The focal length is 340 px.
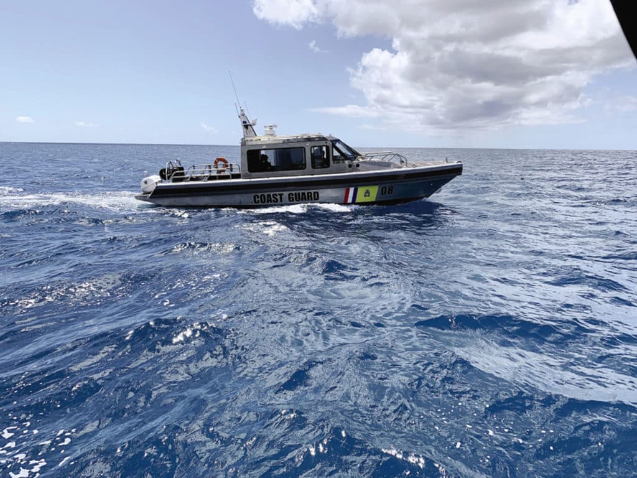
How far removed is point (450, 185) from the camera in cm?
2378

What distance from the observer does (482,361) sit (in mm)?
4172

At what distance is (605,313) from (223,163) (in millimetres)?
14161

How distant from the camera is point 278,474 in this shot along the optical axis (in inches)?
107

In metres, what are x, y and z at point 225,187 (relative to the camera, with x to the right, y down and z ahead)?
(-3.76, -2.10, 13.60)

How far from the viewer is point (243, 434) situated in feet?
10.2

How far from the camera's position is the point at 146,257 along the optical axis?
821 centimetres

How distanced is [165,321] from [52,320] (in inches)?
73.4

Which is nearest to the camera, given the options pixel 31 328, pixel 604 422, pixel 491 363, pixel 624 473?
pixel 624 473

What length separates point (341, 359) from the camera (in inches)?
166

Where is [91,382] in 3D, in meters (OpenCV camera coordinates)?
(-2.58, 1.63, 3.83)

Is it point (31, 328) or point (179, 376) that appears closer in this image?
point (179, 376)

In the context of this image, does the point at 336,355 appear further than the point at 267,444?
Yes

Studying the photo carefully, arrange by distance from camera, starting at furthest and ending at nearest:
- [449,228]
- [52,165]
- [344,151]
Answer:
[52,165] → [344,151] → [449,228]

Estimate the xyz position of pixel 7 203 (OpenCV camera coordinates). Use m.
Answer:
(-13.07, -1.48, 14.13)

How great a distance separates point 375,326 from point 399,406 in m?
1.64

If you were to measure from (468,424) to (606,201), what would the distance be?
60.1 ft

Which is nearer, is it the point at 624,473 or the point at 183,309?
the point at 624,473

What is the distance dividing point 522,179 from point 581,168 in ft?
77.0

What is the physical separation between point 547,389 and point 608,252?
7033mm

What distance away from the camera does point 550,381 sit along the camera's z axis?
3.83 meters

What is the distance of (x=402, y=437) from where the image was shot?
3.06 meters

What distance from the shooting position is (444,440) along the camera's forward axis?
3023 millimetres
